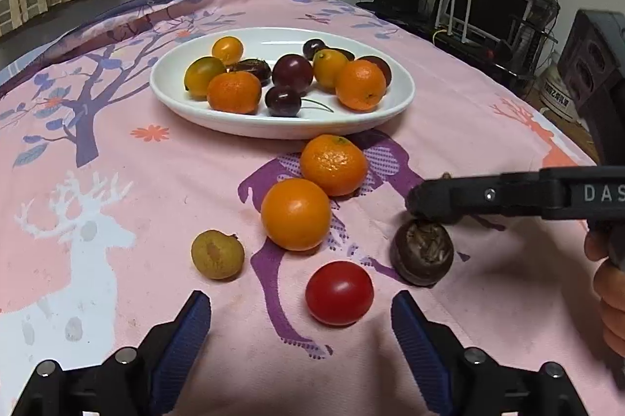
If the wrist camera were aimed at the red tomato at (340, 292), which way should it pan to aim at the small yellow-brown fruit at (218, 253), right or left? Left.
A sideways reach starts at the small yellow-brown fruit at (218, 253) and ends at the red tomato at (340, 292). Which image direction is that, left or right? Right.
